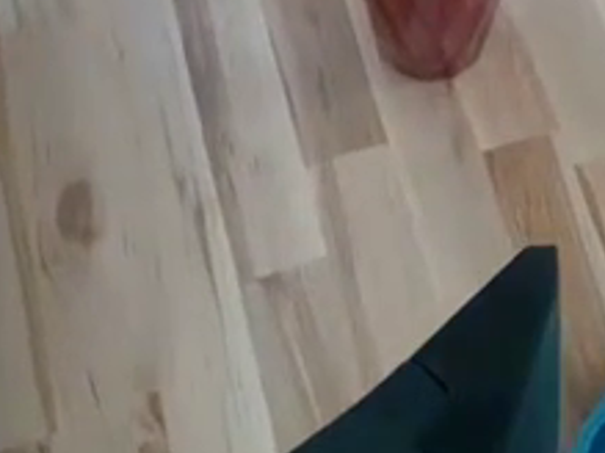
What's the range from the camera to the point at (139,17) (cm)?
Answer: Around 51.1 cm.
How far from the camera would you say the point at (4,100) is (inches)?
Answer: Around 19.9 in.
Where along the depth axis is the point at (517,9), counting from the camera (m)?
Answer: Around 0.486 m.
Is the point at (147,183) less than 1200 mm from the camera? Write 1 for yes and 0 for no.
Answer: 1
